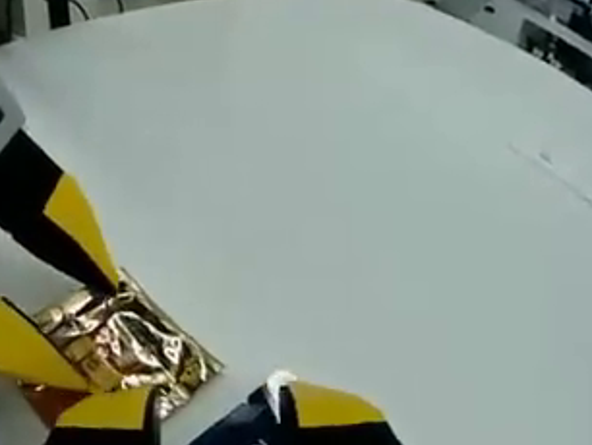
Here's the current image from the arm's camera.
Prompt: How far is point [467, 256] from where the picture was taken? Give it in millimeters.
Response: 217 mm

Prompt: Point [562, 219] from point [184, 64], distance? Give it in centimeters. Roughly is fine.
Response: 34 cm

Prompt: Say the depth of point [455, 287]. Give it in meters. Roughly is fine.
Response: 0.20 m

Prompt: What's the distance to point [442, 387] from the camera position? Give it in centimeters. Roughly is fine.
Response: 15 cm

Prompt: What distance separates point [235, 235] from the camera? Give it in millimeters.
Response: 194 mm

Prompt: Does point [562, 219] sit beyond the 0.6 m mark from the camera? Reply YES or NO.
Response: NO

